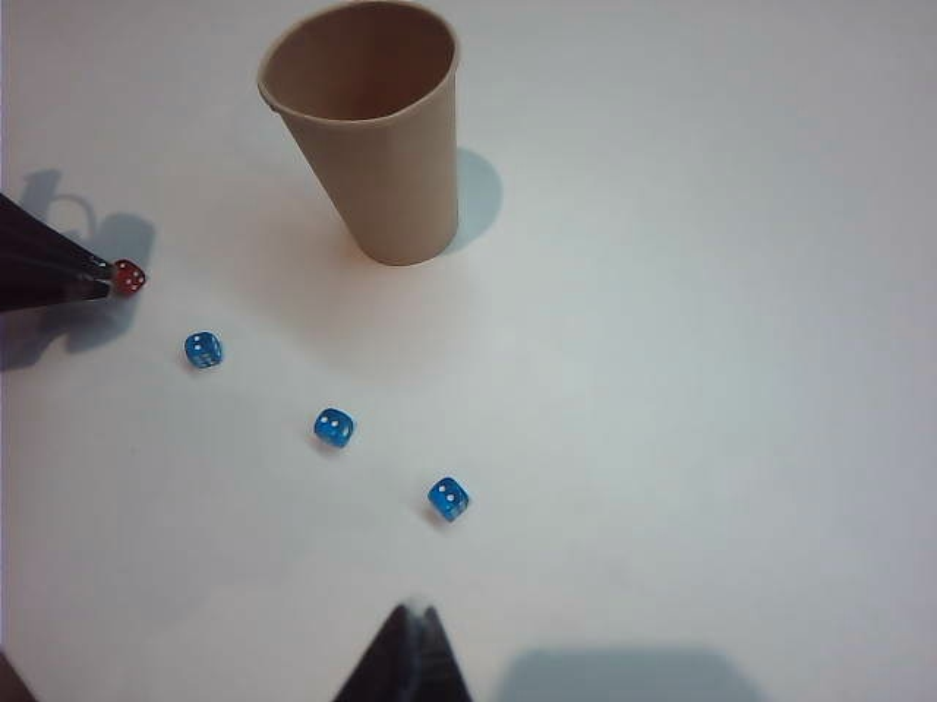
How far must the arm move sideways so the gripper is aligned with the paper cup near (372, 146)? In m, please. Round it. left 0.03 metres
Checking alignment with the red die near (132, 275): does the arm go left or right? left
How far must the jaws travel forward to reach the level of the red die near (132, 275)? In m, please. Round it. 0.22 metres
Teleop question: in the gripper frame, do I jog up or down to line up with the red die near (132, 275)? down
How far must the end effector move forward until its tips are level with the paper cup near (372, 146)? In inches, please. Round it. 7 inches
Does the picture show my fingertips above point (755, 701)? yes
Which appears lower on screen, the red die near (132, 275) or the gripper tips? the gripper tips
